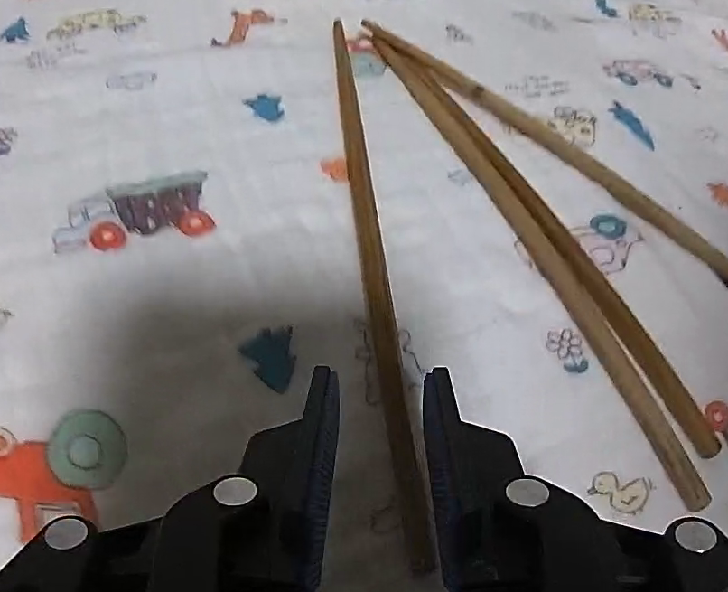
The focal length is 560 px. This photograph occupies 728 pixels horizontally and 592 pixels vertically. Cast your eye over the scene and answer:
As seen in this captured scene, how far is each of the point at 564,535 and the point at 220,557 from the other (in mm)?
47

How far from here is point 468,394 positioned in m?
0.151

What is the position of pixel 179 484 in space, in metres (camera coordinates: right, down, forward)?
(-0.044, 0.046, 0.124)

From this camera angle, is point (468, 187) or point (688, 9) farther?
point (688, 9)

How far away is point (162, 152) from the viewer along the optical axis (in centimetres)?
18.5

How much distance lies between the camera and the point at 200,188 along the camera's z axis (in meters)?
0.178

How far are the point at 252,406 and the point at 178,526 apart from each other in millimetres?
67

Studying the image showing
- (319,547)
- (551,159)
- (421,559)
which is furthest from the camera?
(551,159)

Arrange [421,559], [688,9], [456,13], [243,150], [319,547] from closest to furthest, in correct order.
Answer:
[319,547]
[421,559]
[243,150]
[456,13]
[688,9]

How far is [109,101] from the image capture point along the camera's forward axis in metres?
0.197

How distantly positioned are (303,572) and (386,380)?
81 mm

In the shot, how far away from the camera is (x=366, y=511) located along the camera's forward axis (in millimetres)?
128

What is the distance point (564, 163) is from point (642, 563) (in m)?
0.181

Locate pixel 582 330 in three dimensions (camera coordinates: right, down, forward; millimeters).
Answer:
(69, 12, 168)

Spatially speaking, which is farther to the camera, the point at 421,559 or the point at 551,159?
the point at 551,159

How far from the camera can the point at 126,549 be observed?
0.242ft

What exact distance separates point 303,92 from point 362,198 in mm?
63

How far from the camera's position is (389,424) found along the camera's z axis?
14.2 centimetres

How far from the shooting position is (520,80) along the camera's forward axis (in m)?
0.247

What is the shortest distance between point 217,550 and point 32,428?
86 millimetres

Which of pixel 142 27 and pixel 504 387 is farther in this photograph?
pixel 142 27

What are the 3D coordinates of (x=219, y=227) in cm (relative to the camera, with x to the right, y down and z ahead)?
(-4.6, -2.1, 17.0)

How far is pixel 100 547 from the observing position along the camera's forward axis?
0.070 m
